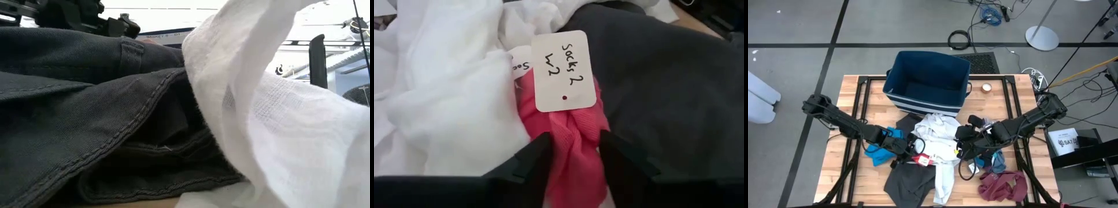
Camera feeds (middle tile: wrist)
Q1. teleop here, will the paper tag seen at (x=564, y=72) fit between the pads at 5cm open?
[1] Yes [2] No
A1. 1

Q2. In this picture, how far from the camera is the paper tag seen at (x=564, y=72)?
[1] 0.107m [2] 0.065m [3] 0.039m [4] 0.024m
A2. 1

